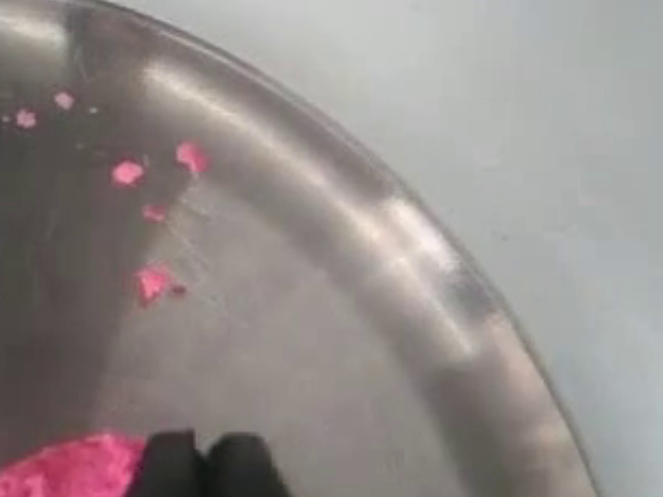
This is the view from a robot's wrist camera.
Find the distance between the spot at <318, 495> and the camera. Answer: 23.3 centimetres.
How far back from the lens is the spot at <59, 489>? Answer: 18.1 centimetres.
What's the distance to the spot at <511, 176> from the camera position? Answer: 32.7 centimetres.
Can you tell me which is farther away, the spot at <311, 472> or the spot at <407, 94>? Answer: The spot at <407, 94>.
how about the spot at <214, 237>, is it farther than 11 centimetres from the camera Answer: Yes.
